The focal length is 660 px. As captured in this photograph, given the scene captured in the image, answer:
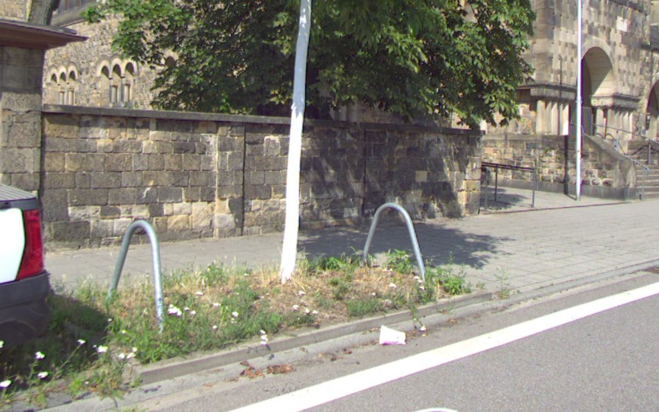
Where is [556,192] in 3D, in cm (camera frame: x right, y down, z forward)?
(692, -43, 2111)

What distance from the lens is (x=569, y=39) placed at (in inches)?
879

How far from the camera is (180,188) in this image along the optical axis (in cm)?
904

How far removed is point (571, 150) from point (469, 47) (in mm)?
10111

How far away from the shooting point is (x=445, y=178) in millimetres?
13277

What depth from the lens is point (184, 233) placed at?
9178 mm

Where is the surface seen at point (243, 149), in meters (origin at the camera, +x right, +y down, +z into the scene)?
(-1.28, -0.80, 9.69)

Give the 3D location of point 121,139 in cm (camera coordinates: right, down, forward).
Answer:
(-269, -82, 836)

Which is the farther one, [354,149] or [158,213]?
[354,149]

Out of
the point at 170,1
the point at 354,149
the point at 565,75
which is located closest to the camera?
the point at 170,1

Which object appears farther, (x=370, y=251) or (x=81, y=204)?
(x=370, y=251)

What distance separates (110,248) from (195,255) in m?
1.16

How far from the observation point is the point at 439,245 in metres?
9.82

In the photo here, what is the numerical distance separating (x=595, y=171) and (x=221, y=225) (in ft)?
48.5

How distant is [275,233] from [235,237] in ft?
2.58

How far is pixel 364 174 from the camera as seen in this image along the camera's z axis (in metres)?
11.6

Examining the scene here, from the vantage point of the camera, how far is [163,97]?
48.9 feet

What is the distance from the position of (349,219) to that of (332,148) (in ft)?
4.09

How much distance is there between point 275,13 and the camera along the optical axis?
35.7 ft

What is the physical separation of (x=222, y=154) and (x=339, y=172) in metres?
2.46

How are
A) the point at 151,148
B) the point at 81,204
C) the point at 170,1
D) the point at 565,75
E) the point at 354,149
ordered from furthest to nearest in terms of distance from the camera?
1. the point at 565,75
2. the point at 354,149
3. the point at 170,1
4. the point at 151,148
5. the point at 81,204

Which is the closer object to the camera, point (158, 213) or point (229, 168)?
point (158, 213)

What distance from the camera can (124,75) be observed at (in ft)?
79.3
